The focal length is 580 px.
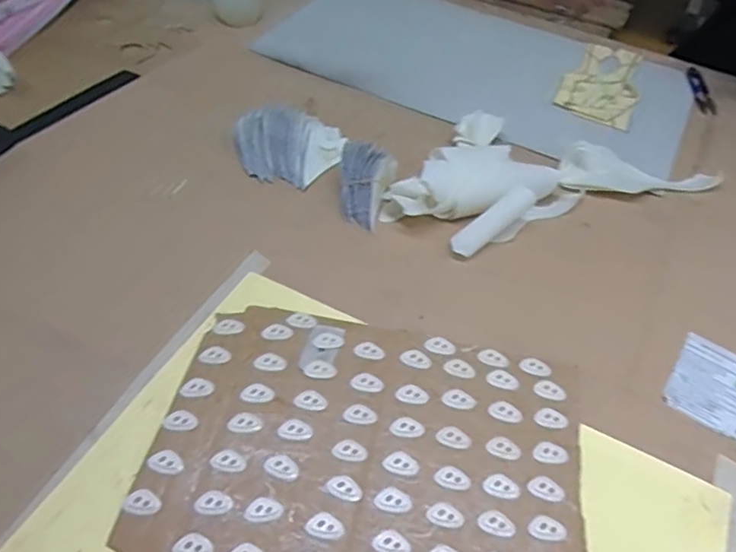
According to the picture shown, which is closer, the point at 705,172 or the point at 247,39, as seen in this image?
the point at 705,172

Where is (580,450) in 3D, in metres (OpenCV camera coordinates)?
(0.164, 0.134, 0.444)

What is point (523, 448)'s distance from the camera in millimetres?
443

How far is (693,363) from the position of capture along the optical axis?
501 millimetres

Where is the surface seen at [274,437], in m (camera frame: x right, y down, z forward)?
(-0.071, 0.123, 0.439)

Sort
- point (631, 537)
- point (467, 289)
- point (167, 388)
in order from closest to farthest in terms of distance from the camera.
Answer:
point (631, 537)
point (167, 388)
point (467, 289)

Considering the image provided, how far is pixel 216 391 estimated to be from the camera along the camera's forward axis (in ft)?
1.518

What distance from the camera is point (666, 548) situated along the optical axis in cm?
40.5

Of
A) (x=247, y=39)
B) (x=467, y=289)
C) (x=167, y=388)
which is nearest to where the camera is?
(x=167, y=388)

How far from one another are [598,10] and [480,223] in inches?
71.57

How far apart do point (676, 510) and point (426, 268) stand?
0.278 metres

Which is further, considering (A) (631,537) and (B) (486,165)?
(B) (486,165)

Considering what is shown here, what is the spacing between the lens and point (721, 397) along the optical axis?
0.482 meters

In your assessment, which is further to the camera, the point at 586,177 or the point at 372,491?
the point at 586,177

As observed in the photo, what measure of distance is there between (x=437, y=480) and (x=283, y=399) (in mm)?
134

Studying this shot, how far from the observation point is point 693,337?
518 mm

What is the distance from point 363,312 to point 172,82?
0.417 m

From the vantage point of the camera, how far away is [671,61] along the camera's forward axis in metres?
0.809

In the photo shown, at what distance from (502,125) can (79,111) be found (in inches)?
19.12

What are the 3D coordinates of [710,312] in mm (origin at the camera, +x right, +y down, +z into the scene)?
(319, 34, 535)

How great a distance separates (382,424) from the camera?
45.1cm

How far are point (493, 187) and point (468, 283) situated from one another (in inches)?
4.68

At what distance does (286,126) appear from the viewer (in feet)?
2.008
